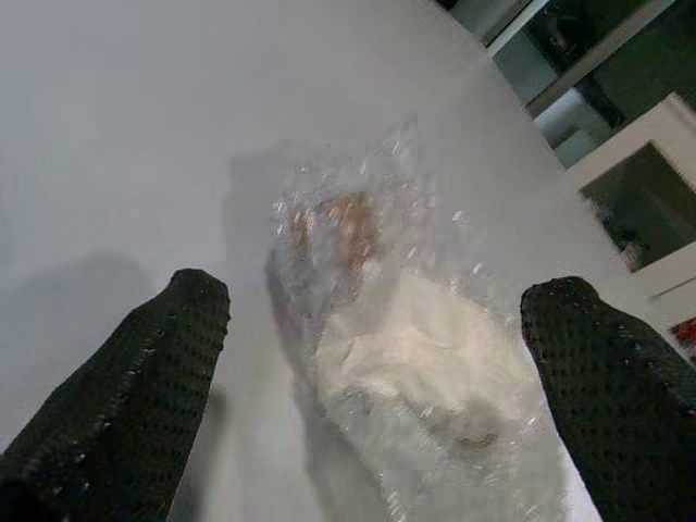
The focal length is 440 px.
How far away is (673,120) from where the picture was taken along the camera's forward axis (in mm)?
888

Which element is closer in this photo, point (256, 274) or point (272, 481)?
point (272, 481)

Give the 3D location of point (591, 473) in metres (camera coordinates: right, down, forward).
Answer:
(0.043, 0.038, 0.077)

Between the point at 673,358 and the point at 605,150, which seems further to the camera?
the point at 605,150

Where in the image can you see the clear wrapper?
[392,360]

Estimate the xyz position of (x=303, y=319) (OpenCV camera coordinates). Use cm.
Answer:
(-1.4, 2.1, 14.7)

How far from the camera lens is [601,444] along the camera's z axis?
0.242ft

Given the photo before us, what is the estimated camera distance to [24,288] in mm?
102

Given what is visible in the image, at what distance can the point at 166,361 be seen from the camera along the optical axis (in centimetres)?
7.0

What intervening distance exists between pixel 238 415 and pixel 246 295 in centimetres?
3.8

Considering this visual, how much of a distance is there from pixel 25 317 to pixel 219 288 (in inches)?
1.78

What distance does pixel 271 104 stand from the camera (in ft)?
0.694

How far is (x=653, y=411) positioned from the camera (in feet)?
0.207

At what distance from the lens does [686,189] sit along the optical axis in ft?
2.839

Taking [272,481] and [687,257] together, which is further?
[687,257]

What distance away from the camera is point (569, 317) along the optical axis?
8.5 centimetres

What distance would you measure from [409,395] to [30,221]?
10.9cm
